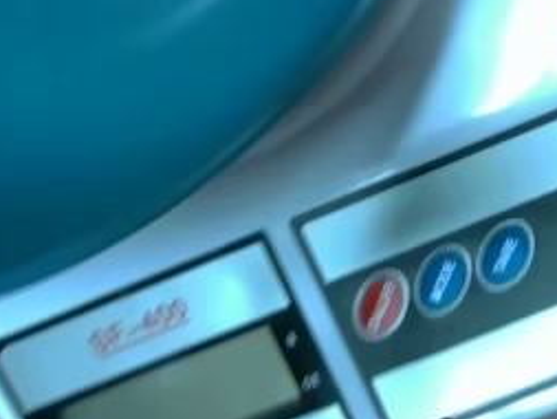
Input: What's the z-distance of the white scale at pixel [481, 265] from the camera?
Output: 146 millimeters
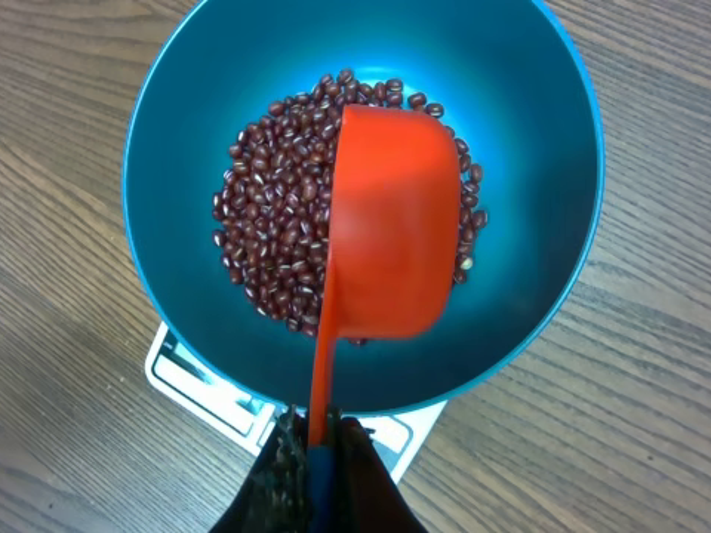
Input: What's the z-distance of the bowl at pixel [159, 222] from the camera?
Output: 190 millimeters
